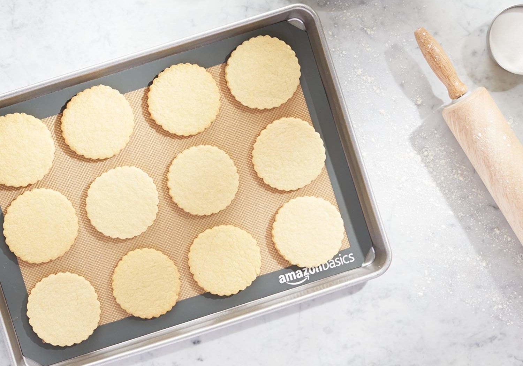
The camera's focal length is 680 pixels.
- How far is the wooden rolling pin handle from where the picture was taken?
- about 0.800m
- Tell me the distance from the camera to the pale yellow cookie at (40, 225).
- about 0.800m
- Is the round sugar cookie at (262, 73) less than 0.6m from the camera?
- no
- Pixel (15, 282) — depth?
- about 0.807m
- What depth does the camera see pixel (23, 163) at?
- about 0.796m
- what is distance of pixel (172, 19) to the camera
- about 0.839m
- So how far away from us is pixel (317, 209) in this picture?
- about 0.816m
